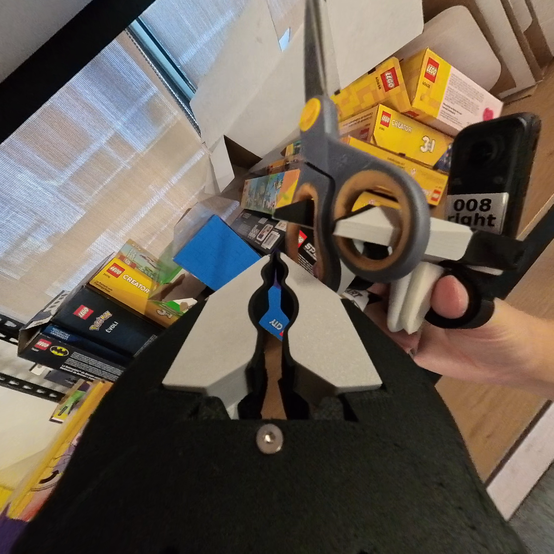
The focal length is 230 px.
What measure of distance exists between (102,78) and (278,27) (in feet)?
1.52

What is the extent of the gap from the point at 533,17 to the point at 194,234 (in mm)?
527

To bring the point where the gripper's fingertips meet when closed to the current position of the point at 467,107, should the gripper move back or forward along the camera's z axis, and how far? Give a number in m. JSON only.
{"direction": "forward", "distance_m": 0.169}

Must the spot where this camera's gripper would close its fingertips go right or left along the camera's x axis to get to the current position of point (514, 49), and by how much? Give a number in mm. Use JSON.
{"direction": "right", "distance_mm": 322}

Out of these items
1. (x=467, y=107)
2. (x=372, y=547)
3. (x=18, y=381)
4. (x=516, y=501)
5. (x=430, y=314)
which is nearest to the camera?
(x=372, y=547)

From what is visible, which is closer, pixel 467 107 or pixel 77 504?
pixel 77 504

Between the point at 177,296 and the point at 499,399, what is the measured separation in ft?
2.50

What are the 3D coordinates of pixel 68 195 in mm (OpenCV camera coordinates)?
(-505, -197, 564)

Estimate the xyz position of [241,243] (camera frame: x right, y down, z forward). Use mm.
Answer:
(-46, -43, 298)

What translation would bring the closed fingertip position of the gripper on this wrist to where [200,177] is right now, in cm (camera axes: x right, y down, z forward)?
(-22.4, -27.6, 52.8)

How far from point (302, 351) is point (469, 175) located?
195 mm

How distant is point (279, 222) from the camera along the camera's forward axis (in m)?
0.34

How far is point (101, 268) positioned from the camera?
0.43 meters

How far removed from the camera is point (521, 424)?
51.1cm

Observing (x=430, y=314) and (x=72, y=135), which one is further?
(x=72, y=135)

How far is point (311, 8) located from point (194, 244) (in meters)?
0.22

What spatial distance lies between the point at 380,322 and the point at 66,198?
740mm

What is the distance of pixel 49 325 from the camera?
14.52 inches

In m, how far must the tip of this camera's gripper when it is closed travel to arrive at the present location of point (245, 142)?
0.49

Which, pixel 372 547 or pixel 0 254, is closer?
pixel 372 547

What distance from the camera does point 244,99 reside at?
439mm

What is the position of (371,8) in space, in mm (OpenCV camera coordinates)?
(97, -275, 238)

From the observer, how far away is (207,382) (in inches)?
2.57

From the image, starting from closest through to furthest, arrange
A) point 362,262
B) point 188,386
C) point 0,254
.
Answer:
point 188,386, point 362,262, point 0,254

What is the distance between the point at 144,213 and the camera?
2.128ft

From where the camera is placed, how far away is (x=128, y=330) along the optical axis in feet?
1.39

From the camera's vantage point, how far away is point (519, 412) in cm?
52.3
